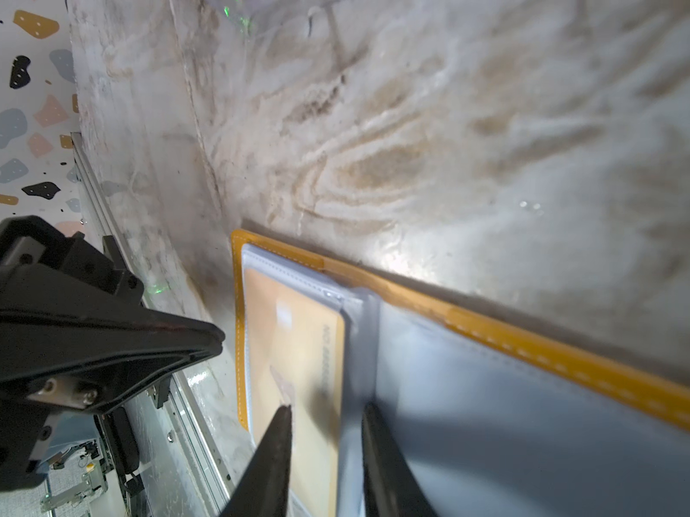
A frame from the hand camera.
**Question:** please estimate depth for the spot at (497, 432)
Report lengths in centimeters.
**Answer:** The spot at (497, 432) sits about 6.8 centimeters away.

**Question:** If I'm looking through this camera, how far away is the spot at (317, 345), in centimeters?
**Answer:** That's 9.3 centimeters.

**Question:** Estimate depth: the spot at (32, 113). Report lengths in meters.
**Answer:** About 0.381 meters from the camera.

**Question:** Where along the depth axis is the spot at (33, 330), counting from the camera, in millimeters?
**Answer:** Looks like 99 millimeters.

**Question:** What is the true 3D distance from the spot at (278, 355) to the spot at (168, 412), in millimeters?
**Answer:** About 258 millimeters.

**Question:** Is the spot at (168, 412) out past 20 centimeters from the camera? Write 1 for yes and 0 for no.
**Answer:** 1

